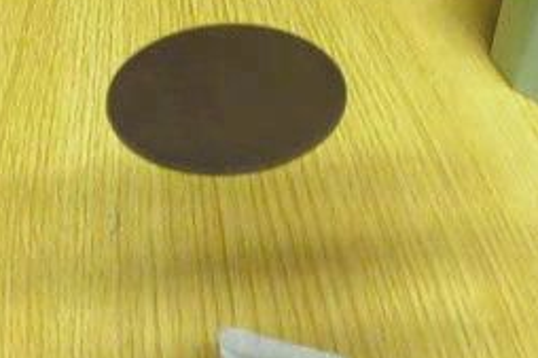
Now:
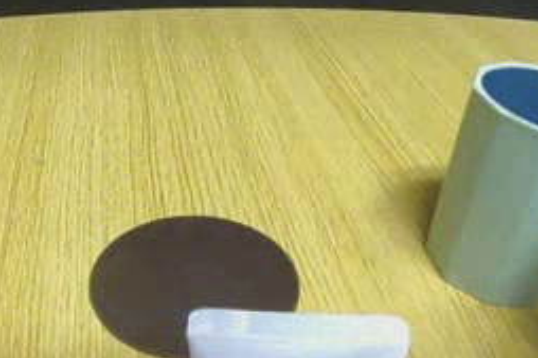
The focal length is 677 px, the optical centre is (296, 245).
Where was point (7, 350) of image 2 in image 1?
[12, 176]
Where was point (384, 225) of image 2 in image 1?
[442, 32]
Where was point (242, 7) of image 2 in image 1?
out of view
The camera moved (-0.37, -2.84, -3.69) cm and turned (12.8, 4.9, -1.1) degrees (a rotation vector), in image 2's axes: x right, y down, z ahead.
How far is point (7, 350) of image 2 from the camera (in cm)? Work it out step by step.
Match in image 1: (12, 176)
Lens distortion: too large to triangulate
Depth by eye ~ 25.7 cm
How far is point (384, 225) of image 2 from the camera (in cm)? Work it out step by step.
Match in image 1: (442, 32)
Lens distortion: too large to triangulate
Depth by eye ~ 35.1 cm
